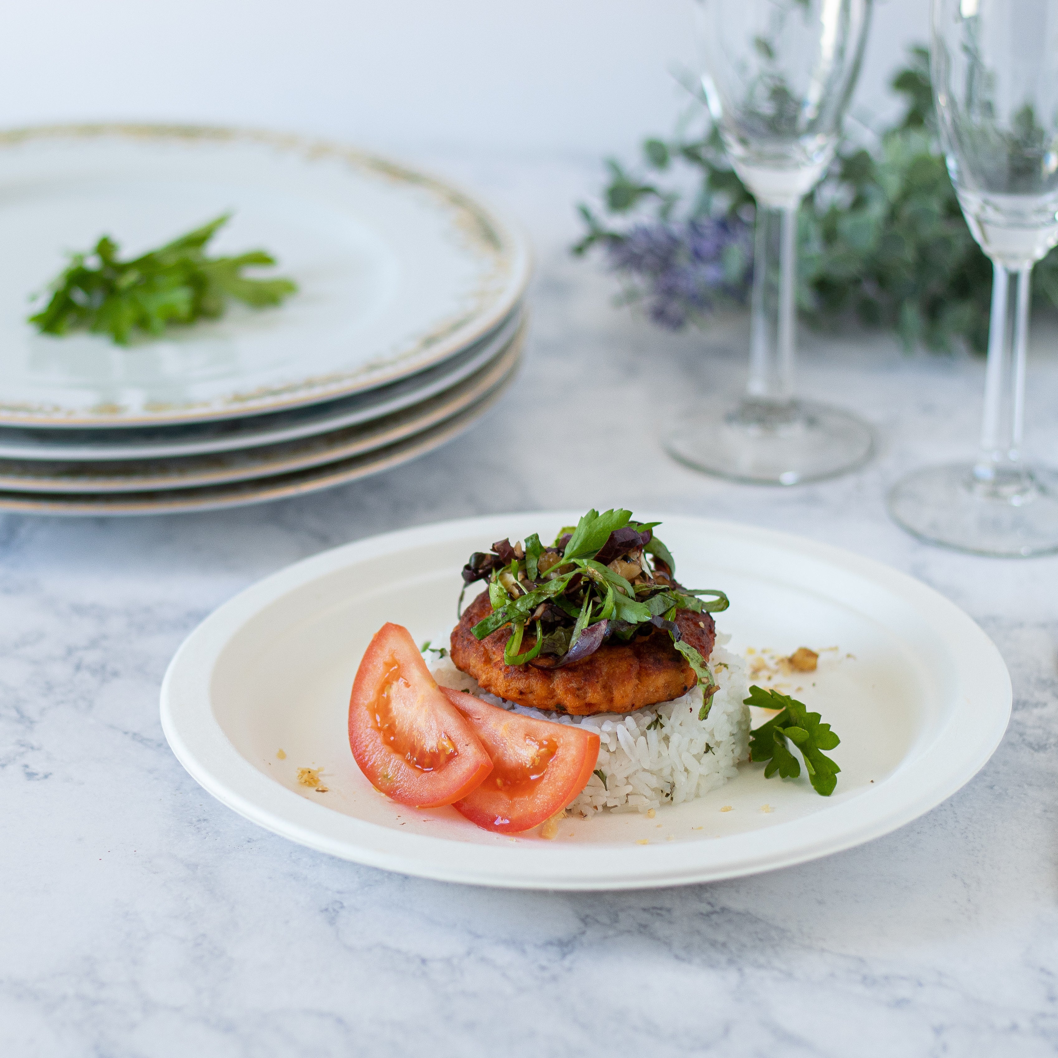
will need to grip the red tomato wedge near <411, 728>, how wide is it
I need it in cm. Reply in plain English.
Edge to edge, the red tomato wedge near <411, 728> spans 3.0 centimeters.
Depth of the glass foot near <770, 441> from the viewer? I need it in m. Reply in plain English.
From where the picture was taken, the glass foot near <770, 441> is about 0.781 meters away.
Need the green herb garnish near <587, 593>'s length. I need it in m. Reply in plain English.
The longest side of the green herb garnish near <587, 593> is approximately 0.071 meters.
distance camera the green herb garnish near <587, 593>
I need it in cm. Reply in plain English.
The camera is separated from the green herb garnish near <587, 593> by 53.1 centimeters.
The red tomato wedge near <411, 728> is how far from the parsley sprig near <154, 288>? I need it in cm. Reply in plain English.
A straight line from the parsley sprig near <154, 288> to the red tomato wedge near <411, 728> would be 29.2 centimeters long.
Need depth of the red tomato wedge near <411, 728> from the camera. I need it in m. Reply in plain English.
The depth of the red tomato wedge near <411, 728> is 0.536 meters.
